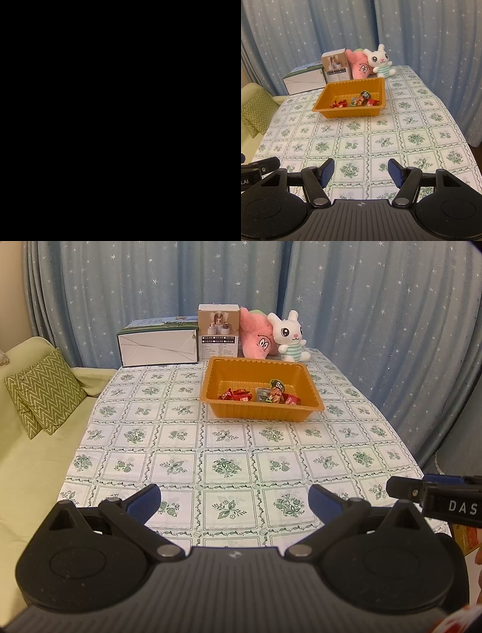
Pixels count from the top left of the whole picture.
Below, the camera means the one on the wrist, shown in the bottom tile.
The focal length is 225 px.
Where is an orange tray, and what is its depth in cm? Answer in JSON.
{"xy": [262, 416], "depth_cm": 50.1}
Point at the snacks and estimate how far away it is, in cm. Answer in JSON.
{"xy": [262, 395], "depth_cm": 54.8}
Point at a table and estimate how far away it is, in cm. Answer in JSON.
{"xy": [229, 437], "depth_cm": 47.2}
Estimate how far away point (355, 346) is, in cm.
89.8
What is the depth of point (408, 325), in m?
0.743
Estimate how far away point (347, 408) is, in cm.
57.2
